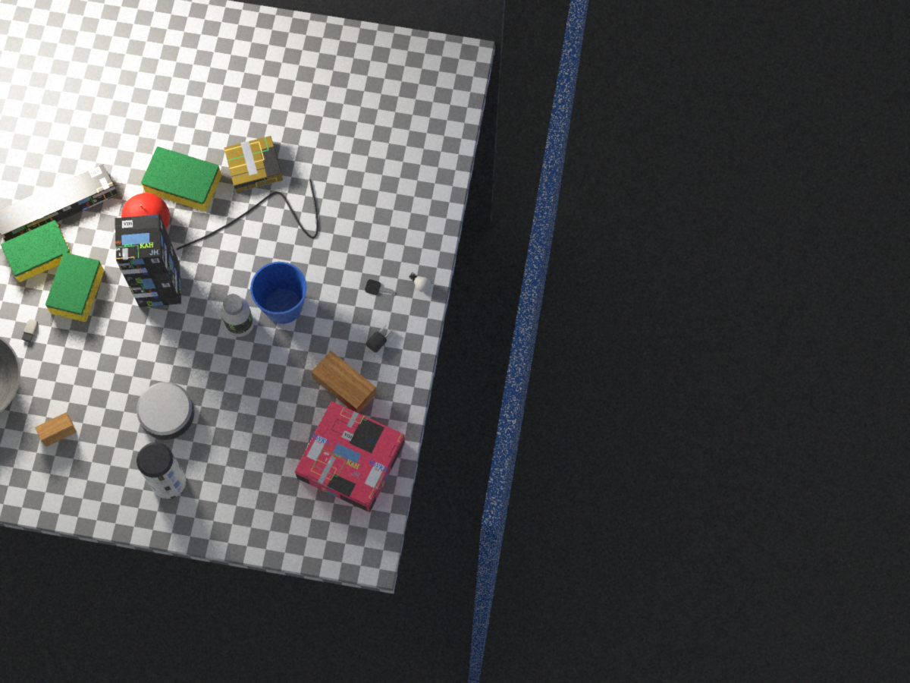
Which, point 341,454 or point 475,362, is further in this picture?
point 475,362

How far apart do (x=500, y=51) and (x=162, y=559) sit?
4.009ft

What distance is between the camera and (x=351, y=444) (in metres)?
2.490

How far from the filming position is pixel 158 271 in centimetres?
248.1

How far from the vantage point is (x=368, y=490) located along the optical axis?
2.466 meters

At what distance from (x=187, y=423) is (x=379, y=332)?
0.328 metres

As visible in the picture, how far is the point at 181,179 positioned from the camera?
2.646 m

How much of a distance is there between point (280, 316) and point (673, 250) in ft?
3.972

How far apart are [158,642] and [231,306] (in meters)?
0.974

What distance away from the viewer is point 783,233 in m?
3.507

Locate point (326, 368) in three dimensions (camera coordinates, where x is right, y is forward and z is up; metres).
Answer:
(-0.198, 2.542, -0.041)

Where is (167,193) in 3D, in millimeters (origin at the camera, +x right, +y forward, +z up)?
(-461, 2646, 238)

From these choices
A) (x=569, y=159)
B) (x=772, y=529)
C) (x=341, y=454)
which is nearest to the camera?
(x=341, y=454)

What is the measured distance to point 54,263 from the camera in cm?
262.2

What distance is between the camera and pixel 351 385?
2.533 m

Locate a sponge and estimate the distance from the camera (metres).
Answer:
[181,178], 2.646 metres

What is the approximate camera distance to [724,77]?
11.915ft

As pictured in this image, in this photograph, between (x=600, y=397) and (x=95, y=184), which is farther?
(x=600, y=397)
